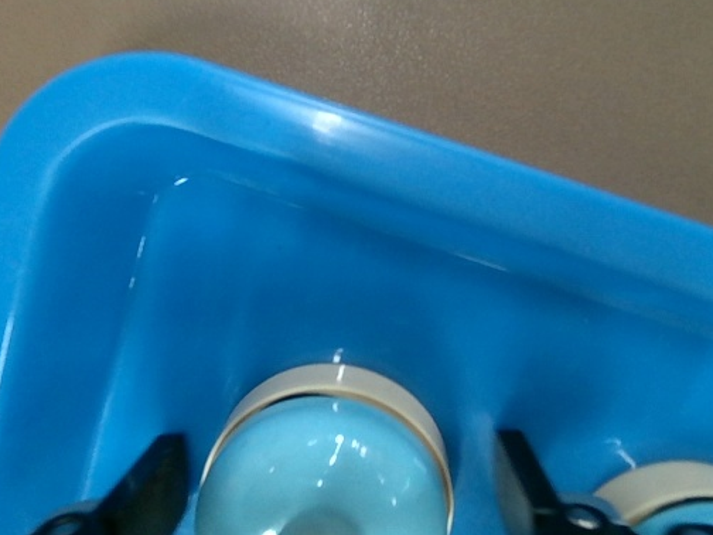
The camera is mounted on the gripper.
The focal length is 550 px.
- What distance is pixel 367,244 from the camera at? Answer in inches. Roughly is fine. Tell me briefly.
- Roughly 5 inches.
- depth of pixel 385,504
Answer in inches. Roughly is fine. Tell me briefly.
- Close to 5 inches.
- Tell which is farther away: pixel 399,149 or pixel 2,525. Tell me briefly.
- Farther: pixel 2,525
- If I'm looking through this camera, how far away is pixel 203,388? Answer in inches. Roughly is fine. Tell me briefly.
- Depth: 6 inches.
- Where along the depth axis is pixel 487,47, counting from the camera? Answer in inches. Roughly is fine. Tell me briefly.
- Looks like 5 inches.
- Please compute the straight-line distance between pixel 203,388 and pixel 334,222. Answer in inches. Roughly is fine. Tell me briefly.
- ~2 inches
- how far apart pixel 367,244 and pixel 2,525
Answer in inches. Roughly is fine. Tell me briefly.
- 4 inches or so.
- What's the depth of pixel 334,222 in this frame? Answer in inches. Roughly is fine. Tell me briefly.
- 5 inches from the camera.
